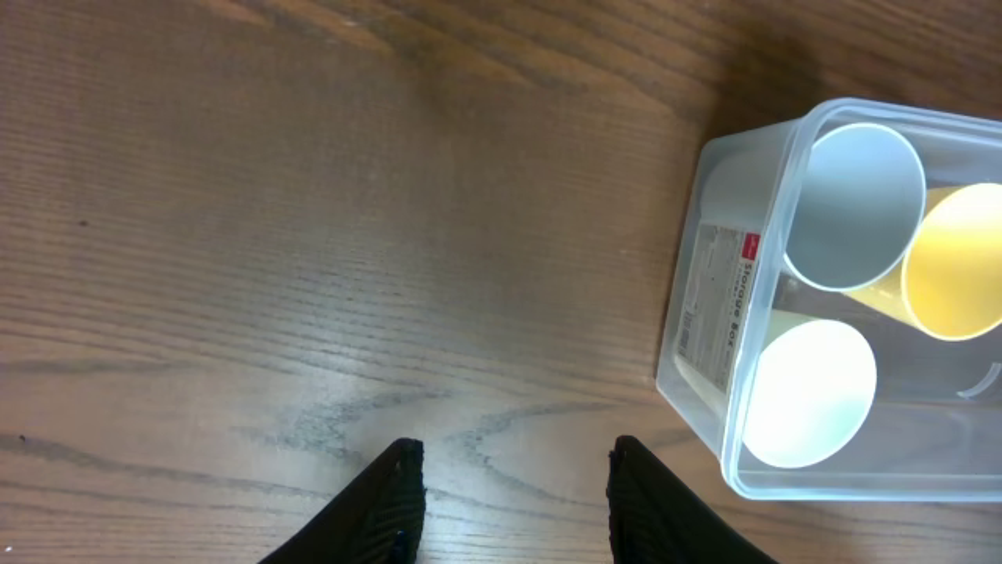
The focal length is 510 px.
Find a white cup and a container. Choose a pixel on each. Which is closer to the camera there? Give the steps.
White cup: at (816, 373), depth: about 24.6 cm
Container: at (919, 455), depth: about 38.8 cm
Compare the depths: 24.6 < 38.8
Answer: white cup
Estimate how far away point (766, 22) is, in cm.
29.3
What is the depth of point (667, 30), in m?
0.283
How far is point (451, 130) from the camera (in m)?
0.273
